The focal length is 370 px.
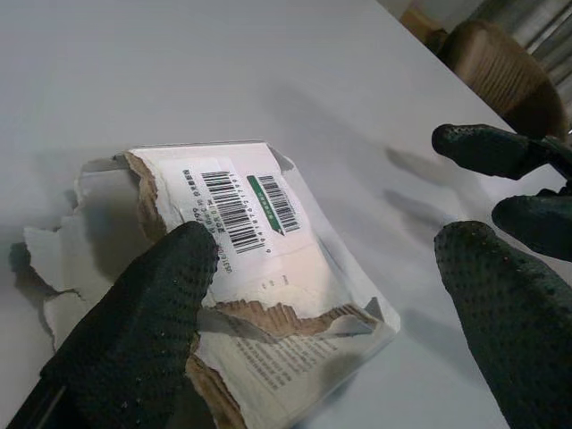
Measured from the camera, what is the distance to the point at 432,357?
180mm

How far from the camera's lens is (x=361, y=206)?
0.760 ft

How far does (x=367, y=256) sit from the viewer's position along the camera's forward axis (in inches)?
8.00

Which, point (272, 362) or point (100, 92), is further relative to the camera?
point (100, 92)

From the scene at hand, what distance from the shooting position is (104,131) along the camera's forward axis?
6.41 inches

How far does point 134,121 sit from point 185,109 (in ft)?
0.112

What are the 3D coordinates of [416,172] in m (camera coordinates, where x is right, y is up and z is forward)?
(0.104, 0.036, 0.303)

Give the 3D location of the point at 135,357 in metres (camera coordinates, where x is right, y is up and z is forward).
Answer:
(-0.026, -0.024, 0.061)

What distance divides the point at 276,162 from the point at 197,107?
2.33 inches

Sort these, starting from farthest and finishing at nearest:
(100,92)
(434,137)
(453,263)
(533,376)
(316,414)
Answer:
(434,137) → (100,92) → (316,414) → (453,263) → (533,376)

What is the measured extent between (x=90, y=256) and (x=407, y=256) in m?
0.173

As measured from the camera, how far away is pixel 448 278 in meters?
0.095

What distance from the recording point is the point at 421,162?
319 mm

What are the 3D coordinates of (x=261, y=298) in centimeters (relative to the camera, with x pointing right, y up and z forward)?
(-1.0, -2.8, 12.4)

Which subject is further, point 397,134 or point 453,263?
point 397,134

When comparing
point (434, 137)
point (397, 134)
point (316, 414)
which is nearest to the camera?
point (316, 414)

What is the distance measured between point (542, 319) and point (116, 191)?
0.142 m

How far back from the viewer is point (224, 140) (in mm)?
201

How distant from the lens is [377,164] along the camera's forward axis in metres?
0.277

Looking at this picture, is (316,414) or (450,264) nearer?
(450,264)

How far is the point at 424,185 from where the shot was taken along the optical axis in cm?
29.5

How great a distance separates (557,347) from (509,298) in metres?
0.013

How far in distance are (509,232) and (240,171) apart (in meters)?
0.140
